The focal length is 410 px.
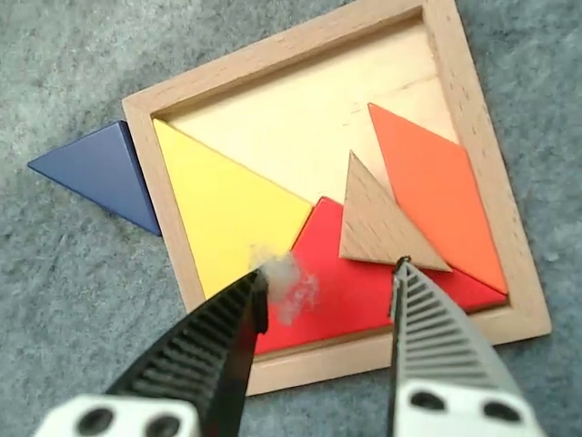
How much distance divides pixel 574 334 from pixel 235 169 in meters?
0.13

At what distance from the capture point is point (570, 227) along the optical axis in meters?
0.13

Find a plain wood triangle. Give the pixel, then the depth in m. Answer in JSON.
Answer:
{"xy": [378, 224], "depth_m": 0.137}

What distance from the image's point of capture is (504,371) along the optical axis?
82mm

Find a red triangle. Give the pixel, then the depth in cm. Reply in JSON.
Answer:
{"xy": [345, 305], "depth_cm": 14.1}

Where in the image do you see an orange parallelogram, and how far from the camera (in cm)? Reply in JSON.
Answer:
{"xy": [437, 190], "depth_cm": 13.5}

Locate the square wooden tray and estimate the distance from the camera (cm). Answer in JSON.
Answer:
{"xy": [273, 59], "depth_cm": 14.3}

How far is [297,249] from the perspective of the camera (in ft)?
0.47

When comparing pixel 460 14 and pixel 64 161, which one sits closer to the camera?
pixel 460 14

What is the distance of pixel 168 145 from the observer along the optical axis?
0.15 metres

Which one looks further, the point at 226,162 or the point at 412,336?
the point at 226,162

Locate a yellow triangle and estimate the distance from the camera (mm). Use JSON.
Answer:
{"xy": [224, 205], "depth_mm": 148}

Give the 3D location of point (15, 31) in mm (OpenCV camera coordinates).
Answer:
(-119, -81, 177)

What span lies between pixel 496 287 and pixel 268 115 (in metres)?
0.10

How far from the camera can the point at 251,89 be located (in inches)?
5.97

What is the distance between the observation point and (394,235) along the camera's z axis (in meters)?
0.14

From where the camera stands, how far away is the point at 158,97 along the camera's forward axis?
0.15 m

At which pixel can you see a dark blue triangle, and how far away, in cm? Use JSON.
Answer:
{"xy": [100, 168], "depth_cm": 16.0}

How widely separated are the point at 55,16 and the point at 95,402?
0.17m

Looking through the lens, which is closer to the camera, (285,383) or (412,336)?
(412,336)

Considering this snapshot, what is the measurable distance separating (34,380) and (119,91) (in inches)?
5.29

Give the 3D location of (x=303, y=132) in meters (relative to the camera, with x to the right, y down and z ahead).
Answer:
(0.005, -0.031, 0.148)

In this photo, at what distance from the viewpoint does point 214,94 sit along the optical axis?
0.501 ft
